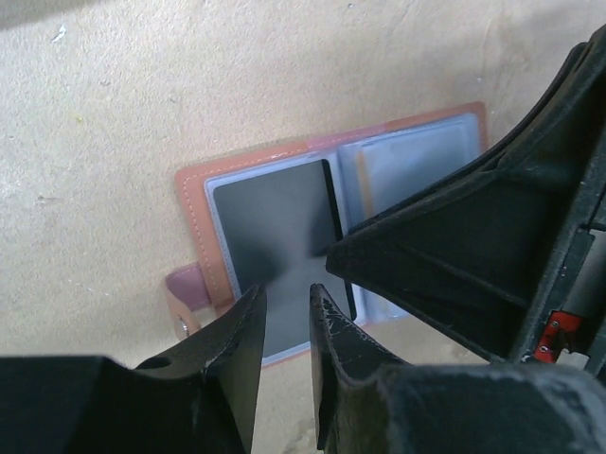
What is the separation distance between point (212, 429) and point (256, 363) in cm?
5.2

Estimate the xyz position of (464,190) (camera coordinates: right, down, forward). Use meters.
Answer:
(0.051, -0.013, 0.120)

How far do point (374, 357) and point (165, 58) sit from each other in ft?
0.45

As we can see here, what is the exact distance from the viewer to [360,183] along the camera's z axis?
175 millimetres

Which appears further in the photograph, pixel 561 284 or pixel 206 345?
pixel 561 284

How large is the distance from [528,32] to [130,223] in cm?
22.5

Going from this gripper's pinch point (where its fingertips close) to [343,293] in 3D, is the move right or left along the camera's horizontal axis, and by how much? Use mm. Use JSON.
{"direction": "right", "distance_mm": 26}

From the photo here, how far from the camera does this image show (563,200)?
0.343ft

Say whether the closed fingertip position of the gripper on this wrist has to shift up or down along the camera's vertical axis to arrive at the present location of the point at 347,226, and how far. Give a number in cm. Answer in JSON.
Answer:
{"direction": "up", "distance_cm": 2.7}

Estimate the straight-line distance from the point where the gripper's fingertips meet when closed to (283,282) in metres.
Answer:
0.03

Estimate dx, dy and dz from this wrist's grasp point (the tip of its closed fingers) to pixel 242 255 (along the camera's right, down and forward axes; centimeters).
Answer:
(-2.2, -1.3, 2.1)

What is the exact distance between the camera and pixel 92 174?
0.472ft

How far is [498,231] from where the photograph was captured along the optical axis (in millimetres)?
119

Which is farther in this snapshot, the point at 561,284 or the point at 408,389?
the point at 561,284

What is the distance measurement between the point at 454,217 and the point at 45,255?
156mm

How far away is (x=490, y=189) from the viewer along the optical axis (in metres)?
0.12

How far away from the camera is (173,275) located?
6.40 inches

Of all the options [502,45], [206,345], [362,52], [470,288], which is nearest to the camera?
[206,345]

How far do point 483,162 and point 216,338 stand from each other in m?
0.12

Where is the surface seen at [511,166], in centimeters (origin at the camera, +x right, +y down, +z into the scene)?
(5.9, -1.8, 10.5)

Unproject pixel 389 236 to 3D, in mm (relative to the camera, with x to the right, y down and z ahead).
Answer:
(31, 3, 141)

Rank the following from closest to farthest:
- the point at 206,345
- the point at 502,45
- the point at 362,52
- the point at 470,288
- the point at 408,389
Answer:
1. the point at 408,389
2. the point at 206,345
3. the point at 470,288
4. the point at 362,52
5. the point at 502,45

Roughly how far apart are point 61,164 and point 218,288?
80mm

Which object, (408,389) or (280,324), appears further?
(280,324)

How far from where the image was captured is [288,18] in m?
0.16

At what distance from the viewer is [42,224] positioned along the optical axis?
142 millimetres

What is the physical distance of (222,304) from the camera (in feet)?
0.56
